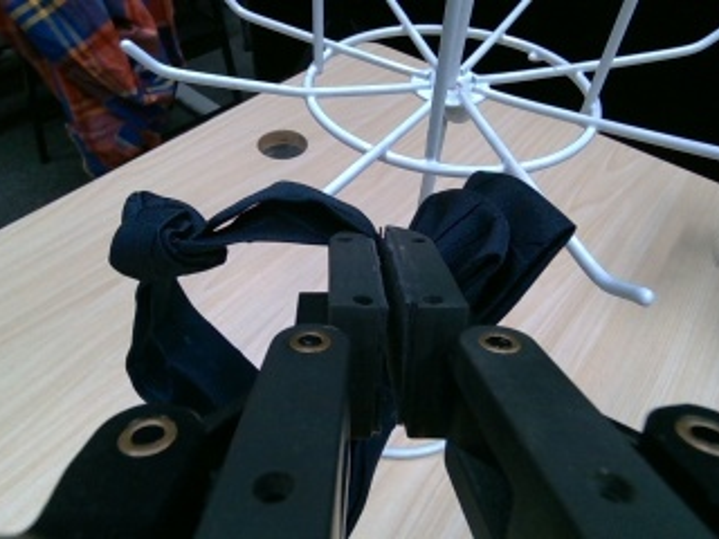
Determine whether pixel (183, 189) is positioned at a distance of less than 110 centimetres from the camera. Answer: Yes.
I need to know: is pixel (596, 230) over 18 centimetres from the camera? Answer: Yes.
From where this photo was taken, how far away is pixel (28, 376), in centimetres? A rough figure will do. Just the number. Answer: 31
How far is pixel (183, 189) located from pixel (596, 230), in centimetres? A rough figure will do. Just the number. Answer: 37
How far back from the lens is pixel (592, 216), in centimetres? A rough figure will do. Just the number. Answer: 45
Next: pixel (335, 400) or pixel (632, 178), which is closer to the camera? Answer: pixel (335, 400)
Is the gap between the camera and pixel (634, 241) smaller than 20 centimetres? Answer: No.
